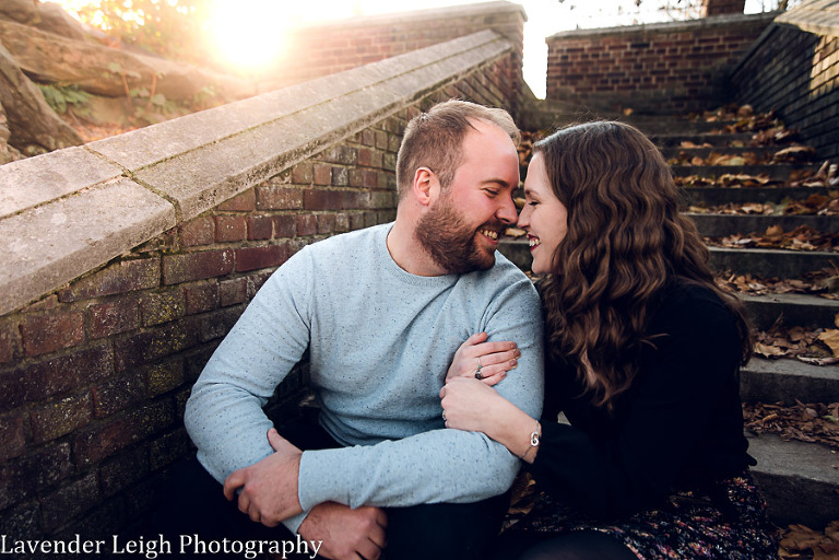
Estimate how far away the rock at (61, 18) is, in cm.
357.6
